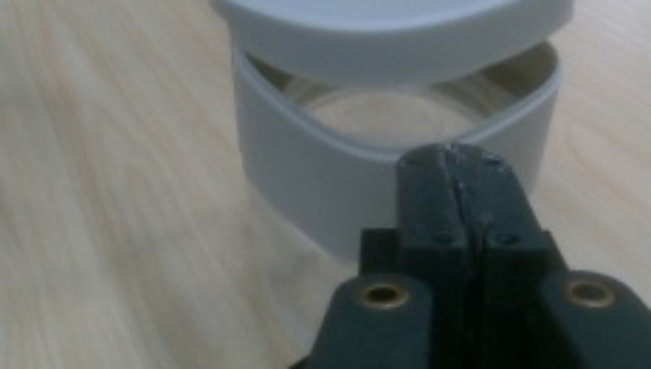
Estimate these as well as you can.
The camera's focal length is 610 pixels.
Question: Estimate depth: pixel (32, 328). Answer in metres. Tell me briefly.
Answer: From the viewpoint of this photo, pixel (32, 328) is 0.222 metres away.

Question: Say the depth of pixel (274, 35). Answer in metres. Tell me briefly.
Answer: The distance between the lens and pixel (274, 35) is 0.143 metres.

Question: At what distance from the camera does pixel (474, 263) appear? Answer in metres. Tell me briefly.
Answer: From the viewpoint of this photo, pixel (474, 263) is 0.077 metres away.

Question: What's the as-the-crow-flies distance from pixel (548, 170) to pixel (224, 212)? Answer in metres. Tell me briefly.
Answer: The distance separating pixel (548, 170) and pixel (224, 212) is roughly 0.145 metres.

Question: Does pixel (548, 170) sit beyond the 0.6 metres mark from the camera? Write 1 for yes and 0 for no.
Answer: 0

Question: Depth check: is pixel (193, 111) in front of pixel (224, 212) from the camera's point of view? Write 1 for yes and 0 for no.
Answer: 0

Question: camera to pixel (66, 294) distance pls
Answer in metres. Tell me briefly.
Answer: Measured from the camera, pixel (66, 294) is 0.232 metres away.

